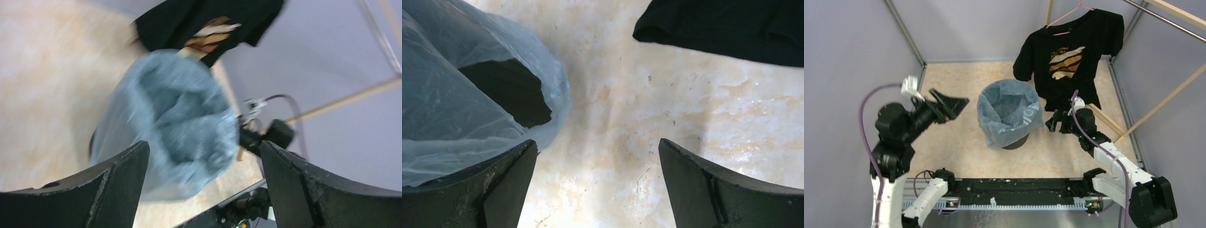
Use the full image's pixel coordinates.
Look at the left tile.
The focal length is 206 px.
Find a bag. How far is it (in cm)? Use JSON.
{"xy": [175, 123], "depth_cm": 41.1}
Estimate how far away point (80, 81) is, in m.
0.50
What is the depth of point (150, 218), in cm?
50.1
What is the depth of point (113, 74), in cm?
56.7
